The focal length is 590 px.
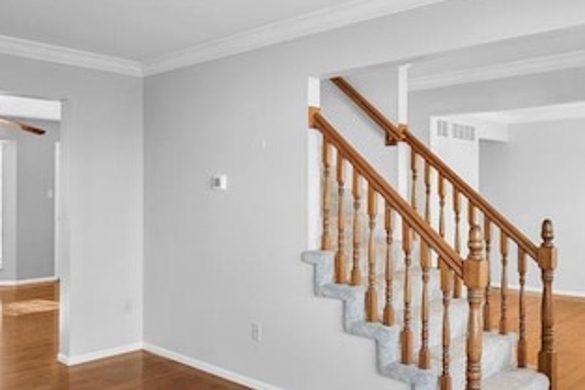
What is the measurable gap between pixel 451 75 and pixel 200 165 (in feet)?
9.09

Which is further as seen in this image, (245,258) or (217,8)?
(245,258)

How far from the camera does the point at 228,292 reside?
4.51 meters

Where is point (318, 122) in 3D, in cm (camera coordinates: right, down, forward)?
(18, -49, 397)

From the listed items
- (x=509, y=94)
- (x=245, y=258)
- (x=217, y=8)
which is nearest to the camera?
(x=217, y=8)

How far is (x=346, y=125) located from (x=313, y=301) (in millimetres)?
1557

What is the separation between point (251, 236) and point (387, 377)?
1445mm

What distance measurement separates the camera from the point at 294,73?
13.3ft

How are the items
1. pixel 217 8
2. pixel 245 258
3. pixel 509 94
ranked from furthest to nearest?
pixel 509 94
pixel 245 258
pixel 217 8

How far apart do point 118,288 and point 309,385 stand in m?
2.12

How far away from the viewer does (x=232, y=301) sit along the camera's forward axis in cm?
448

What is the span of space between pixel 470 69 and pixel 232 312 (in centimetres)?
323

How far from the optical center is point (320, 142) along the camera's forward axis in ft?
13.2

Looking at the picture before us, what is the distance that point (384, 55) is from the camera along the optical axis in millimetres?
3543

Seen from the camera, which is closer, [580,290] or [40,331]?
[40,331]

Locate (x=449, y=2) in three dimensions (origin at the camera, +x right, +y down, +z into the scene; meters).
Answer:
(0.86, -1.06, 3.23)

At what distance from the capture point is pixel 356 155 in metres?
3.73

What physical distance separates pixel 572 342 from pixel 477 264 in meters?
3.23

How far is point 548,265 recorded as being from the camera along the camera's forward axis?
157 inches

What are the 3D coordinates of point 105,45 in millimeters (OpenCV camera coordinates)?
(-1475, -1181, 4635)

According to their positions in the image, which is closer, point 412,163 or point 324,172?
point 324,172

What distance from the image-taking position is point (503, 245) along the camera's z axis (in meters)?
4.10

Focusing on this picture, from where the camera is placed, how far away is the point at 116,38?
174 inches
